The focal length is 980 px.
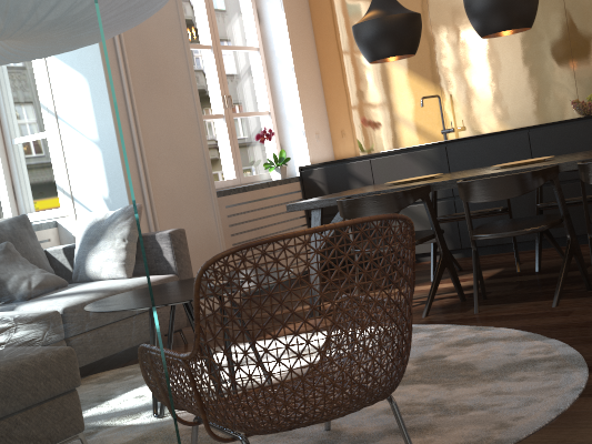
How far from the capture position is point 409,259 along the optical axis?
271cm

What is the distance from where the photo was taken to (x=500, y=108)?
782cm

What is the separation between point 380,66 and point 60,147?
6701mm

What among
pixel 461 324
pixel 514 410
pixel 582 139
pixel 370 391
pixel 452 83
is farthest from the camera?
pixel 452 83

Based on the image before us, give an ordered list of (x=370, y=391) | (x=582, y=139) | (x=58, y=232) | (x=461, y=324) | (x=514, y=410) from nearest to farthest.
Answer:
(x=58, y=232), (x=370, y=391), (x=514, y=410), (x=461, y=324), (x=582, y=139)

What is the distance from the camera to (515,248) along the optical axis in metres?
6.18

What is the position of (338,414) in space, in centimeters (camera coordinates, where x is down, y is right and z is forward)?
(51, 11, 259)

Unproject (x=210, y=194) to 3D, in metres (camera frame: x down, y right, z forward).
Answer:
(-0.19, -0.60, 6.91)

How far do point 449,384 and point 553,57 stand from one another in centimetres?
465

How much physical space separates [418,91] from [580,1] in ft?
4.74

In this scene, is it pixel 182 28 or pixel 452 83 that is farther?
pixel 452 83

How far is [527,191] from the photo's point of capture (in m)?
4.73

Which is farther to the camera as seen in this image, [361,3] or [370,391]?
[361,3]

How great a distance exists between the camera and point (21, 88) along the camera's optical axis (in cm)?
180

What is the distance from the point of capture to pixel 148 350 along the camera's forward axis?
174cm

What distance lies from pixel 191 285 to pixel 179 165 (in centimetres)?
271

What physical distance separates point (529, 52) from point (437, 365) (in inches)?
173

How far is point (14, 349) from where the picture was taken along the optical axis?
1900 mm

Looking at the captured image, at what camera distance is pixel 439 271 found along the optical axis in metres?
5.22

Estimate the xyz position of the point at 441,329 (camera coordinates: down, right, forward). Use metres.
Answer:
(0.51, 0.69, 4.64)

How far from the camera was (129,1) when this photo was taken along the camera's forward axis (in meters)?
3.26

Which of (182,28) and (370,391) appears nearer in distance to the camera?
(370,391)

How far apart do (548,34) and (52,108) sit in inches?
251
